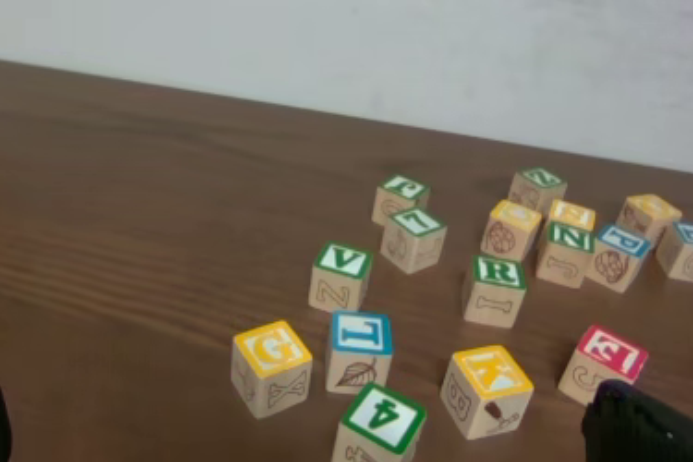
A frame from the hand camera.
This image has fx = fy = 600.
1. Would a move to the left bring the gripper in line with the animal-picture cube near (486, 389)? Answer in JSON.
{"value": false}
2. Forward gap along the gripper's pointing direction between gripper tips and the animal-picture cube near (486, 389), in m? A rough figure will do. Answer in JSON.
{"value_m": 0.14}
